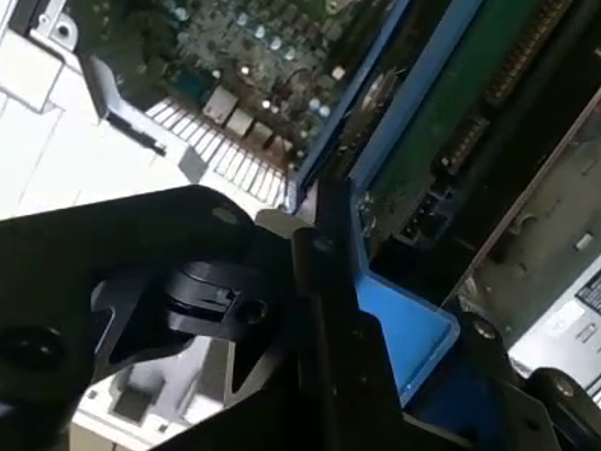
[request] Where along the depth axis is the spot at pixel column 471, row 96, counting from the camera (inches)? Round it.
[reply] About 5 in.
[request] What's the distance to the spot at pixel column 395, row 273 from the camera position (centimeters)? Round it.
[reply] About 14 cm.
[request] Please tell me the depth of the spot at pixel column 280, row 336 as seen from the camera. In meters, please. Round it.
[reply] About 0.10 m.
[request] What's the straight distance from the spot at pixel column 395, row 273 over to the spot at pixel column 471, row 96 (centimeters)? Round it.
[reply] About 5 cm.
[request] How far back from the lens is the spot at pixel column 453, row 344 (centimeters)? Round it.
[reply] About 12 cm.
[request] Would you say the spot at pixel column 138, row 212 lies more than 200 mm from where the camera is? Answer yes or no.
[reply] No.
